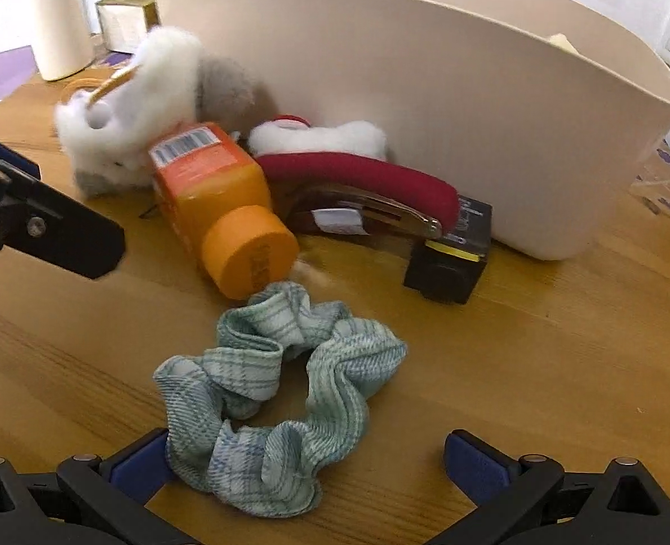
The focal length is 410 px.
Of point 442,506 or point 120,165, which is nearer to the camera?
point 442,506

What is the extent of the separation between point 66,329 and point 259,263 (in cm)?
10.3

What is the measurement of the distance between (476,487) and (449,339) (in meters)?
0.09

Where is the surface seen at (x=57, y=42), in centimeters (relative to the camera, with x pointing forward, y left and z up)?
(32.3, 28.1, 25.7)

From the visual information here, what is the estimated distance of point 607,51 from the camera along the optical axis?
0.780 feet

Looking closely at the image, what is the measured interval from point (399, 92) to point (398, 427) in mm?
139

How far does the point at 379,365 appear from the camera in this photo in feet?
0.42

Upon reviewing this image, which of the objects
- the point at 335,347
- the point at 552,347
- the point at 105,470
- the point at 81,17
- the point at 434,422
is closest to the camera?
the point at 105,470

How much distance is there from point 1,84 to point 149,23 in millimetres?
428

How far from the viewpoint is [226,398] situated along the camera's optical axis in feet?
0.42

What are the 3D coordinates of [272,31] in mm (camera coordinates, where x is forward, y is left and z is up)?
(173, 27, 114)

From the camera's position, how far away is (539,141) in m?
0.16

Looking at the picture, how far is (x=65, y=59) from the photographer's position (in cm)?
34.2

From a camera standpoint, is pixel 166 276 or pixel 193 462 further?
pixel 166 276

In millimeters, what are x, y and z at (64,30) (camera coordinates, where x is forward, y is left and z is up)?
(318, 271, 267)

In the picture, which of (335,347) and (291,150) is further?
(291,150)

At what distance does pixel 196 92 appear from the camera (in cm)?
18.0

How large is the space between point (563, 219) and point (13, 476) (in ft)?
0.73

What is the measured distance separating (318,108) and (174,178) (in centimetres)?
8.0

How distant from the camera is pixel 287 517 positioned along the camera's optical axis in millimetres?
128

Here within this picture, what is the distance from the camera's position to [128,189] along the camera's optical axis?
0.750 ft

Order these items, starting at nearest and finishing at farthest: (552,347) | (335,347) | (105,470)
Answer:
(105,470), (335,347), (552,347)

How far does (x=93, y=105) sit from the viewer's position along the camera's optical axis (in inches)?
6.64
